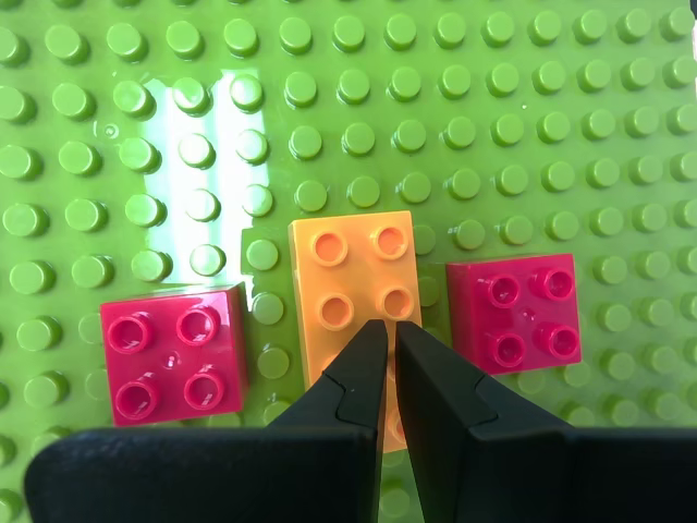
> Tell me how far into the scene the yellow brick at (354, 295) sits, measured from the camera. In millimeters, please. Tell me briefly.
Measured from the camera, the yellow brick at (354, 295) is 112 mm away.
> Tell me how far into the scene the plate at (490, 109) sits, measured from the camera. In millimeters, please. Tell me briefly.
Measured from the camera, the plate at (490, 109) is 137 mm away.
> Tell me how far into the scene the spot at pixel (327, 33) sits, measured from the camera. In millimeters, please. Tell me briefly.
Measured from the camera, the spot at pixel (327, 33) is 131 mm away.
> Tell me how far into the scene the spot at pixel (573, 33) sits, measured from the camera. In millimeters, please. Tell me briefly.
Measured from the camera, the spot at pixel (573, 33) is 140 mm away.
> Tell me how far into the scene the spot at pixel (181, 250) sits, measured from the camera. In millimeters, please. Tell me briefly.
Measured from the camera, the spot at pixel (181, 250) is 127 mm away.
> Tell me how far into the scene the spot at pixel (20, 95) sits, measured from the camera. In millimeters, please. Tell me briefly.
Measured from the camera, the spot at pixel (20, 95) is 119 mm away.
